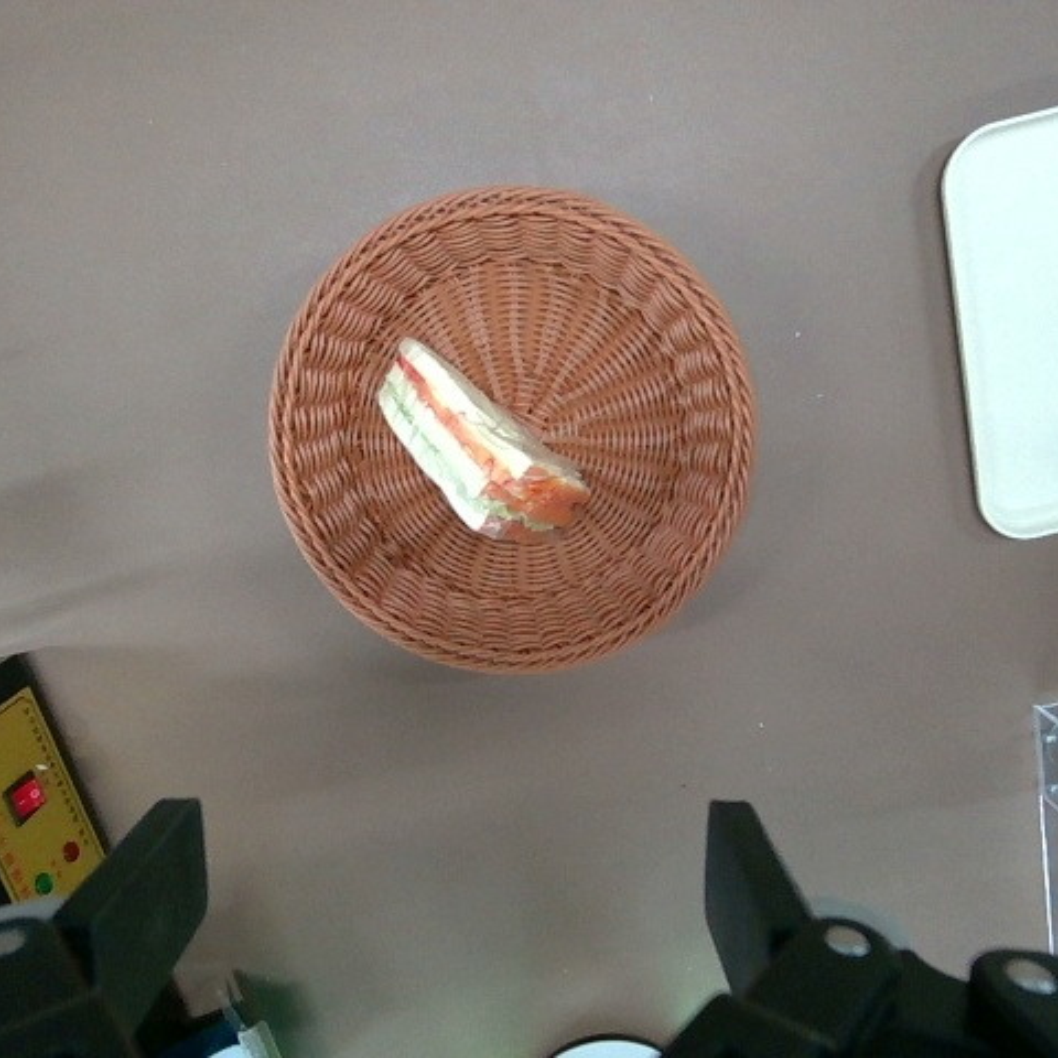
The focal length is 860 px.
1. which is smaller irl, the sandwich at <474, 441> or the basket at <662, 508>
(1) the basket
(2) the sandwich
2
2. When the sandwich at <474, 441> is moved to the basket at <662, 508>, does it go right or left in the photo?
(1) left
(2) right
2
